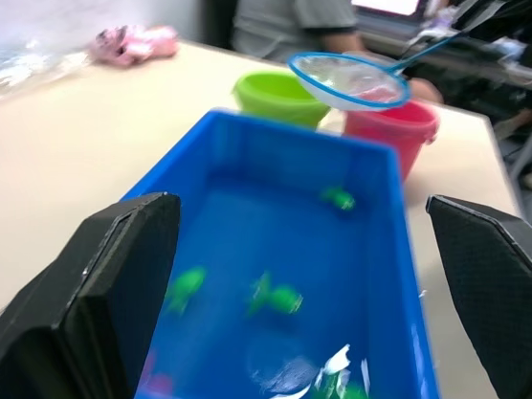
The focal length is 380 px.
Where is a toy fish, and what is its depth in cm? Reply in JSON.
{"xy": [189, 281], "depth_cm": 26.6}
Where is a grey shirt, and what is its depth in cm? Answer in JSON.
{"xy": [296, 1], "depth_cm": 97.1}
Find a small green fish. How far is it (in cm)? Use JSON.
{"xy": [336, 195], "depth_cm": 38.0}
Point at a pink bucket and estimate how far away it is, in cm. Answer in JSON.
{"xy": [406, 127], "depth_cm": 36.6}
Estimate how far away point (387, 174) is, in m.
0.323
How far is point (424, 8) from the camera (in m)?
1.348
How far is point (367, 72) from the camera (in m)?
0.378
